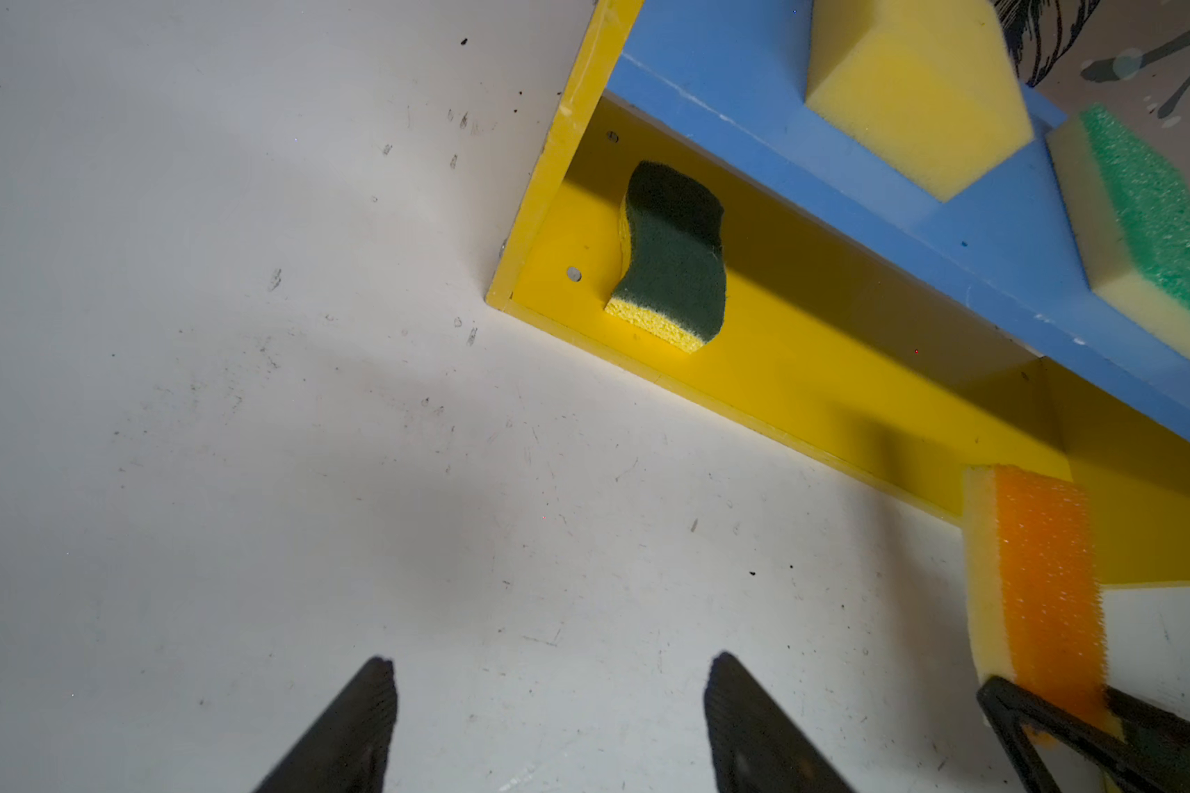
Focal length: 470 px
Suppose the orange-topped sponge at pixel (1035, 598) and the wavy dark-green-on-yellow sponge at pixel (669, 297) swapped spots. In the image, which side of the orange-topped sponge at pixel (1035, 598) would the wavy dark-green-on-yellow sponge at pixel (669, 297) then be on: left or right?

Right.

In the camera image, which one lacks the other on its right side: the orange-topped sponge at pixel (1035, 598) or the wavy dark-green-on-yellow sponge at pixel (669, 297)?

The orange-topped sponge.

